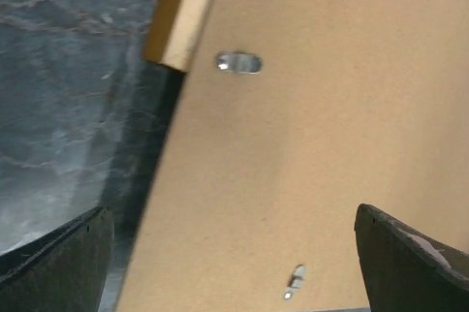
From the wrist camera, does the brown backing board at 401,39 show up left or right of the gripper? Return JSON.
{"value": "right"}

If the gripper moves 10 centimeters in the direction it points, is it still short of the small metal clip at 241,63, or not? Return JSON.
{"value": false}

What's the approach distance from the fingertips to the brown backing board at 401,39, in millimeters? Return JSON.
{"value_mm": 133}

